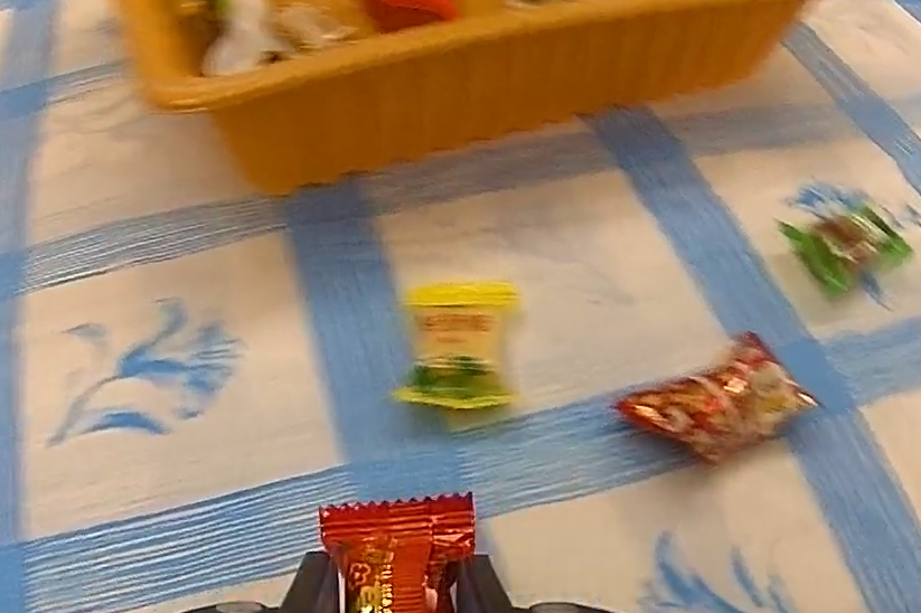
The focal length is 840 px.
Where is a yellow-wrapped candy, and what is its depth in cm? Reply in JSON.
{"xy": [460, 356], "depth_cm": 22.1}
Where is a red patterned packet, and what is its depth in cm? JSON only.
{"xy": [714, 402], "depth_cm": 20.7}
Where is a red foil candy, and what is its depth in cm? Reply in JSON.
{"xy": [397, 607], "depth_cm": 14.1}
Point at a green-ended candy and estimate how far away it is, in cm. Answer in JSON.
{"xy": [839, 244], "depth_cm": 24.2}
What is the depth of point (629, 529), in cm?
20.3
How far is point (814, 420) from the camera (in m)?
0.220
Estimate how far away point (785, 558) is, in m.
0.196
